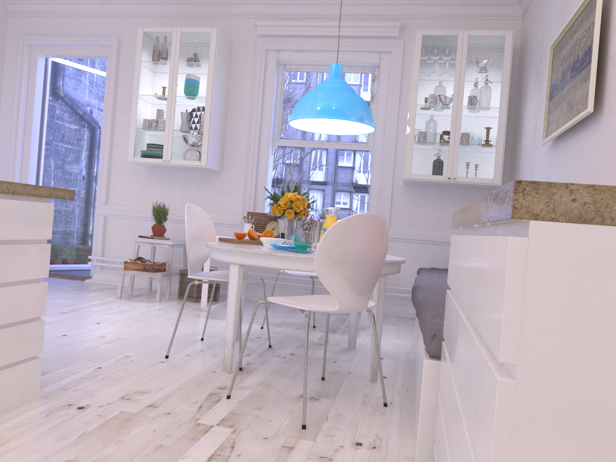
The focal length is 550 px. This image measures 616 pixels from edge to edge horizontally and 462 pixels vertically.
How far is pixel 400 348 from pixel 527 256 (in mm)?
3174

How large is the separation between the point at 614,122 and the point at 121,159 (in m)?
4.68

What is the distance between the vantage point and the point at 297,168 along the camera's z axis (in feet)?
28.8

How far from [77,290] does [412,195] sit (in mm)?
3235

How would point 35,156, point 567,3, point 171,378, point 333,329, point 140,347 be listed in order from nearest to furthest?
point 171,378 < point 140,347 < point 567,3 < point 333,329 < point 35,156

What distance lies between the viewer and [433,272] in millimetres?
4357

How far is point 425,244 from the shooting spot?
5.11m

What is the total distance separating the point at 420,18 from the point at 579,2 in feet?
7.27

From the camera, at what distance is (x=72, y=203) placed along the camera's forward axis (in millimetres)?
6503

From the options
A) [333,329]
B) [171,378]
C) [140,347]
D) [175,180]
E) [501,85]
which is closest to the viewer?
[171,378]

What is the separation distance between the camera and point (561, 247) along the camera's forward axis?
62 centimetres

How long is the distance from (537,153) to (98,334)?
10.4ft

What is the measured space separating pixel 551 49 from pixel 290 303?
94.9 inches

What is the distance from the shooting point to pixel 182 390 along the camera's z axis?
243 cm

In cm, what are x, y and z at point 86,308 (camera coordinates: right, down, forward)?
(-169, 60, 421)

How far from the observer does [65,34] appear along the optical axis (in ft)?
19.2

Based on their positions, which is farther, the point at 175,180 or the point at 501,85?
the point at 175,180

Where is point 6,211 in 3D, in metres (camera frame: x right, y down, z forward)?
(-1.09, -0.07, 1.98)

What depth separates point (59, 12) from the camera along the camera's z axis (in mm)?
5842

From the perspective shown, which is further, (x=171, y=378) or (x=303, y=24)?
(x=303, y=24)

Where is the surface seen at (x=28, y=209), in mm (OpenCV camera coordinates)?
(-1065, -81, 2087)

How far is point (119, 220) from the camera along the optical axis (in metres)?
5.71

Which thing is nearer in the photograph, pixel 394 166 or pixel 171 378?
pixel 171 378
